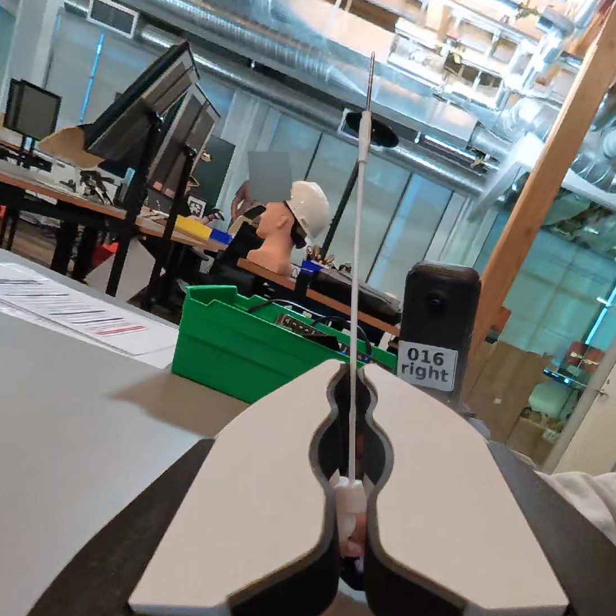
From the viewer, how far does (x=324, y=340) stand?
52.8 cm

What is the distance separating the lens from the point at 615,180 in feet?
12.065

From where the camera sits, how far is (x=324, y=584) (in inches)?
2.55

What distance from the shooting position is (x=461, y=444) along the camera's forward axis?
0.283 ft

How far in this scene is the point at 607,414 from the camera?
3.209 meters

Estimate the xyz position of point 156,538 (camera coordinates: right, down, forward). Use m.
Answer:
(-0.024, 0.038, 0.071)

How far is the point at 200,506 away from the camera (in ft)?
0.251

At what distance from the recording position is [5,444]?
30.3cm

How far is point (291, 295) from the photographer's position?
1.937 m

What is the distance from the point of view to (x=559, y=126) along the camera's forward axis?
109.38 inches
